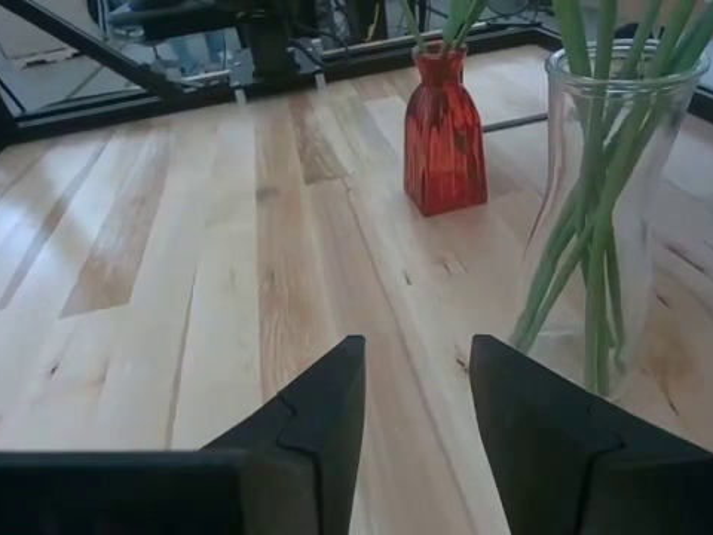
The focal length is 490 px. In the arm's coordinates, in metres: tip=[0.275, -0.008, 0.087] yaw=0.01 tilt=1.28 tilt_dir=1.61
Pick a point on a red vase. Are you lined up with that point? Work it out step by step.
Red vase: pixel (446, 177)
Spot straight below the gripper: below the picture
Error right in the picture ≈ 0.033 m
Error up in the picture ≈ 0.242 m
Picture right, in the arm's axes = (cos(yaw), sin(yaw)) = (cos(0.01), sin(0.01)) = (1.000, 0.010)
Picture up, in the arm's axes = (-sin(yaw), cos(yaw)) = (-0.010, 1.000)
Move = error right * picture right + error up * picture up = 0.033 * (1.000, 0.010) + 0.242 * (-0.010, 1.000) = (0.031, 0.242) m
New position = tip + move = (0.275, -0.008) + (0.031, 0.242) = (0.306, 0.234) m
Length of the move = sqrt(0.031^2 + 0.242^2) = 0.244 m
Lined up (within 0.02 m)? 0.244 >= 0.02, so no
